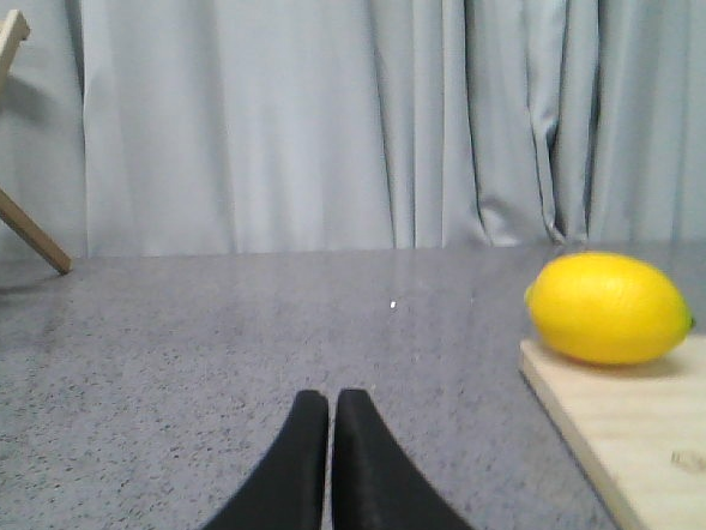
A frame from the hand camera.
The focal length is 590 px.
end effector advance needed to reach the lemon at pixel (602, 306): 0.20 m.
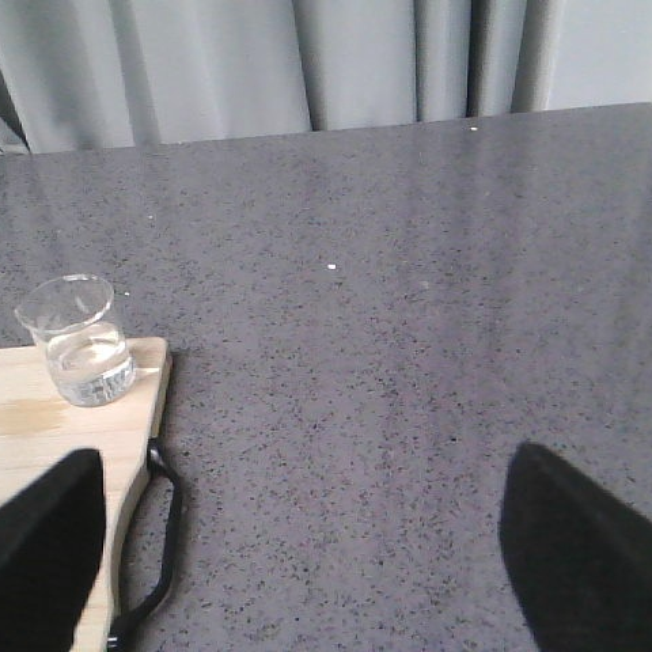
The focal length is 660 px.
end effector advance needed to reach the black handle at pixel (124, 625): 0.12 m.
